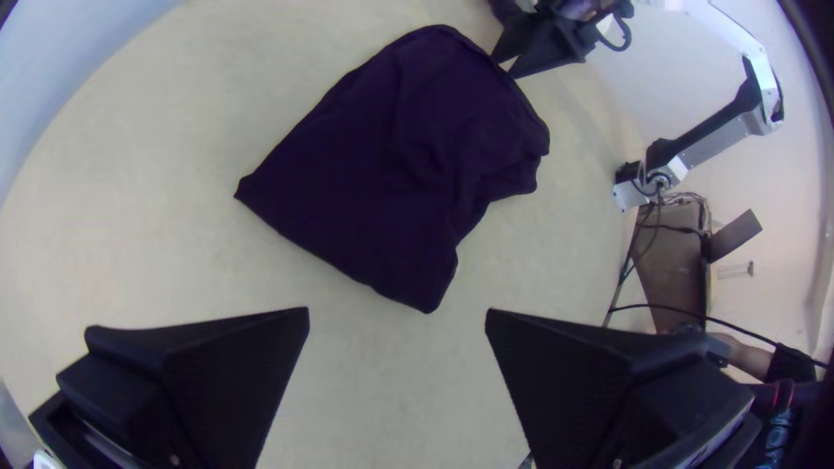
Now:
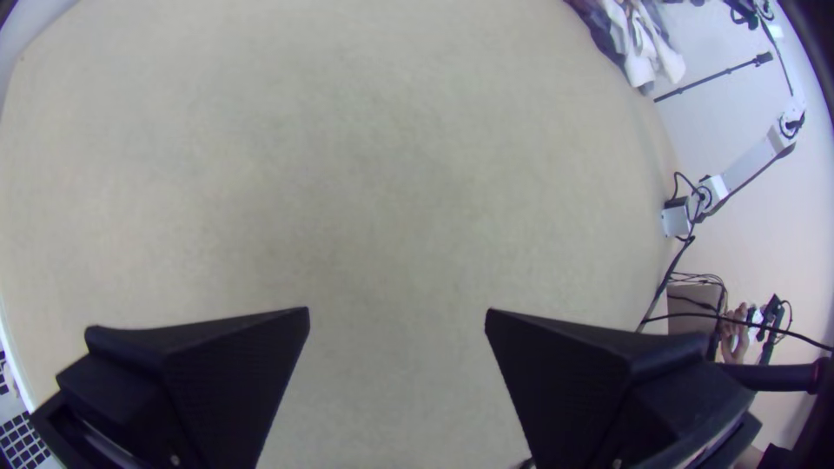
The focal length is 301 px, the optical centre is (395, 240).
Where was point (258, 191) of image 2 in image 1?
hidden
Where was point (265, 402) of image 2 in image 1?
on the gripper
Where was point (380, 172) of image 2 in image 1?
[304, 359]
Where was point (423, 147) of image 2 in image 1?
[329, 318]
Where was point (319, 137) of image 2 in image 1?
hidden
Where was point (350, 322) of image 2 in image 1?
[333, 458]
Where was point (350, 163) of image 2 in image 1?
hidden
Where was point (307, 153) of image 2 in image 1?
hidden
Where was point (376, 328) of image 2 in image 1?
[352, 455]
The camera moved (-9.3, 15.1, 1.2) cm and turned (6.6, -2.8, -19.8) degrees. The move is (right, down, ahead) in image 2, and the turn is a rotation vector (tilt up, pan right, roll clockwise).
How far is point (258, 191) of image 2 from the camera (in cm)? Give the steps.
In image 1: hidden, so can't triangulate
Estimated depth ≈ 18.9 cm
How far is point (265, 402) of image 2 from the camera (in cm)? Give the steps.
In image 1: it moves with the camera, so can't triangulate
Estimated depth ≈ 7.4 cm
